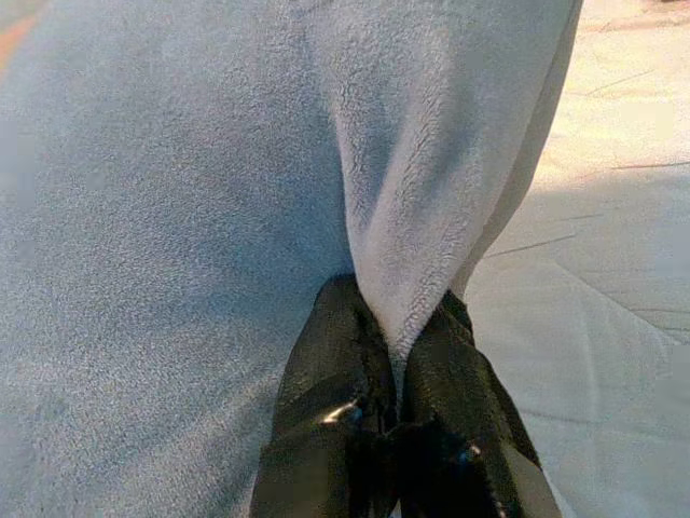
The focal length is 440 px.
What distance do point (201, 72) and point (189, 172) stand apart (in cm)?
2.2

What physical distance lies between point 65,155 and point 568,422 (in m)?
0.233

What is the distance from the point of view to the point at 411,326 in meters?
0.071

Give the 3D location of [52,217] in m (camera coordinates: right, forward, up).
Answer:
(-0.065, 0.096, 0.008)

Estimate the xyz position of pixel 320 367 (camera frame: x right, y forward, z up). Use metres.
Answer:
(-0.004, 0.066, -0.017)

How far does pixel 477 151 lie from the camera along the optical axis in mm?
73

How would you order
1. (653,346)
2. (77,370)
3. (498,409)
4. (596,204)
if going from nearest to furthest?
(498,409), (77,370), (653,346), (596,204)

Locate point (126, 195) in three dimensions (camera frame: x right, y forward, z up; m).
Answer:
(-0.046, 0.093, 0.013)

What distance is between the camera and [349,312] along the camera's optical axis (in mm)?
73

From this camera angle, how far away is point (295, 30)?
85 millimetres

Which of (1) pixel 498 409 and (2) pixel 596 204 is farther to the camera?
(2) pixel 596 204

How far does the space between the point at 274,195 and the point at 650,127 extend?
0.330m

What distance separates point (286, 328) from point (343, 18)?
61 millimetres

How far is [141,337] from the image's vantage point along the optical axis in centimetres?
8.7

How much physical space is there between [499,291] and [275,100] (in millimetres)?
240

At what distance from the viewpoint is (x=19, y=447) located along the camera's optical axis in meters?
0.083

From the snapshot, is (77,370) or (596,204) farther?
(596,204)

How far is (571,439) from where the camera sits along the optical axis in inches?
8.16

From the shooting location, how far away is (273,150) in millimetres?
89

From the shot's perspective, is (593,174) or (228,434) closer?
(228,434)

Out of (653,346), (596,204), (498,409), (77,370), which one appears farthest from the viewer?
(596,204)

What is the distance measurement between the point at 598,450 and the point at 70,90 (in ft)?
0.797

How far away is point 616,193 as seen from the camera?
289 mm
